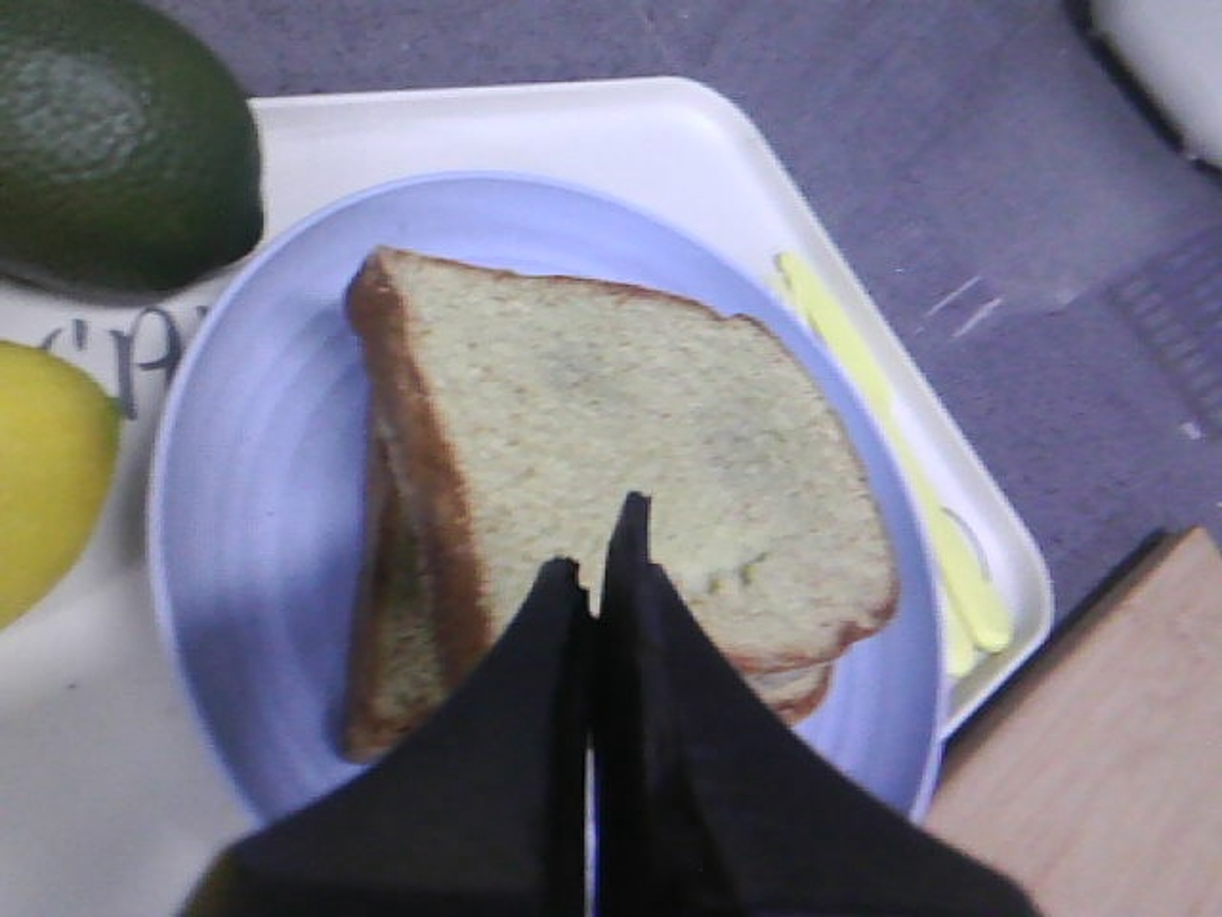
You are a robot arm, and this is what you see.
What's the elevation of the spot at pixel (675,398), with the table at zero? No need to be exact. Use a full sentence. Relative to the table, the height of the spot at pixel (675,398) is 0.06 metres.
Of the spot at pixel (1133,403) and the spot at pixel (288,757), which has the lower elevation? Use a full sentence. Of the spot at pixel (1133,403) and the spot at pixel (288,757), the spot at pixel (1133,403) is lower.
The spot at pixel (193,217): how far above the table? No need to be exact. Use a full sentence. Measured up from the table, the spot at pixel (193,217) is at 0.04 metres.
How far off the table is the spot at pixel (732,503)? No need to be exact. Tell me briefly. The spot at pixel (732,503) is 0.06 metres above the table.
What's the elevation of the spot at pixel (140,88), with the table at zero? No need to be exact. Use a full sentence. Relative to the table, the height of the spot at pixel (140,88) is 0.06 metres.
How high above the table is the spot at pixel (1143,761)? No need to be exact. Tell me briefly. The spot at pixel (1143,761) is 0.02 metres above the table.
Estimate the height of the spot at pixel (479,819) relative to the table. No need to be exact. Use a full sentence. Relative to the table, the height of the spot at pixel (479,819) is 0.16 metres.
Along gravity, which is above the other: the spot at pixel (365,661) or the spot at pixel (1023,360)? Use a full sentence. Of the spot at pixel (365,661) and the spot at pixel (1023,360), the spot at pixel (365,661) is higher.
